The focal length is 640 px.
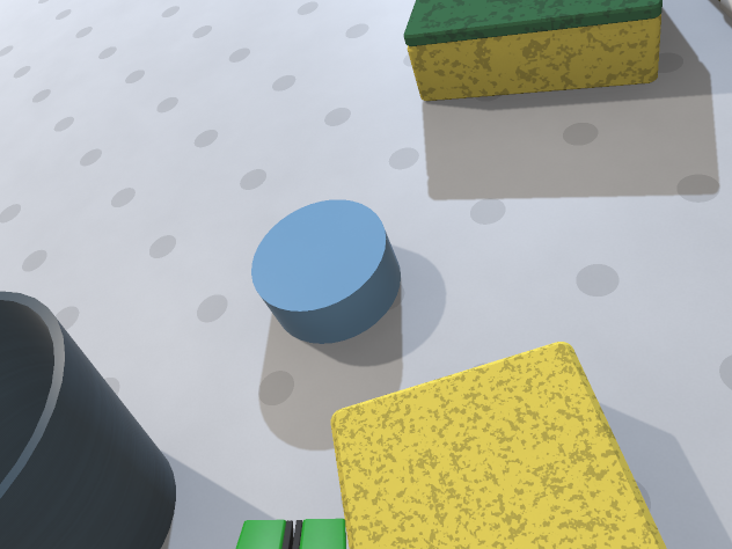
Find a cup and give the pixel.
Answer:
(72, 449)

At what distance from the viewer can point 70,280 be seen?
0.311 m

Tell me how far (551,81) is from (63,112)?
31.3cm

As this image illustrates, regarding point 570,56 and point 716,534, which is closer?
point 716,534

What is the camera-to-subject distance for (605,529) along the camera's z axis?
0.148 metres

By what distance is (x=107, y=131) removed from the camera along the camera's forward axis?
0.389m

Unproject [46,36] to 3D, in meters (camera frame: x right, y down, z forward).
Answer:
(-0.253, -0.189, 0.507)

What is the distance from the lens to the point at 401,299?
245mm

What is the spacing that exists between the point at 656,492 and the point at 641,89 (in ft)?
0.577

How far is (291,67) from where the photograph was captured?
1.218ft

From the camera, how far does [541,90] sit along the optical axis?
0.956 feet

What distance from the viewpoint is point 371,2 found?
1.279 feet

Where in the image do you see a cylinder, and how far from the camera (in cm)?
[327,271], 23.5 cm

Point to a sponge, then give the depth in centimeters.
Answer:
(531, 44), 27.4 centimeters

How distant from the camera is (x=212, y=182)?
0.326m

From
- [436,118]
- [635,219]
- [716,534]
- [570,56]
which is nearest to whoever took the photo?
[716,534]

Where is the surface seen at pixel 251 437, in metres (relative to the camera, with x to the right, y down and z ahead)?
(-0.041, 0.058, 0.227)

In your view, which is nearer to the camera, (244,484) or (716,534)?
(716,534)

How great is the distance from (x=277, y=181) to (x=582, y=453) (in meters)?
0.201

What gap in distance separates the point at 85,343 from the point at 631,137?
249 mm
